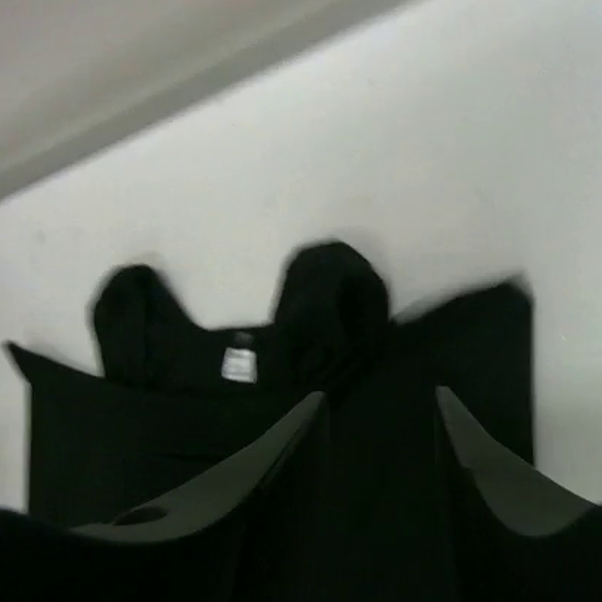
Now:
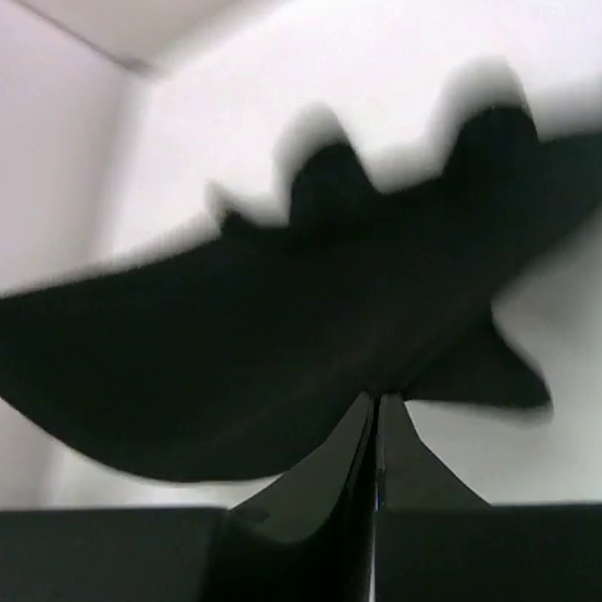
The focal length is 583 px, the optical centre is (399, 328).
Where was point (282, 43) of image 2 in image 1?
[64, 269]
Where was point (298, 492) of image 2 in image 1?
on the gripper
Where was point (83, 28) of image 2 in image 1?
out of view
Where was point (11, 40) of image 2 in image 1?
out of view
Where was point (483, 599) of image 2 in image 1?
on the gripper
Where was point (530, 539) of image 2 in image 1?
on the gripper
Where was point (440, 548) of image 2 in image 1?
on the gripper
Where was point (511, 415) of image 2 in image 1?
out of view
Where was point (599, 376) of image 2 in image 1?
out of view
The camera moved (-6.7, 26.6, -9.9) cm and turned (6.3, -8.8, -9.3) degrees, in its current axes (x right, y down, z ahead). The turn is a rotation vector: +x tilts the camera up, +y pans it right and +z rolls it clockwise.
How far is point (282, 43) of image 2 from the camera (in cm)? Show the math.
Match in image 1: (64, 269)
Lens distortion: small
Without the rotation = (64, 269) rotated by (-6.3, 8.8, 9.3) degrees = (184, 293)
Parallax in y = 293 - 43 = 250 px
Pixels from centre = 293 - 328 = -35 px
Depth = (focal length * move down - pixels from centre * move ahead) / parallax = (583 * 26.6 - (-35) * (-9.9)) / 250 = (15507.8 - 346.5) / 250 = 15161.3 / 250 = 60.6 cm
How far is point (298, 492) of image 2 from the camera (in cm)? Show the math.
Match in image 1: it moves with the camera, so can't triangulate
Estimated depth ~ 8.5 cm
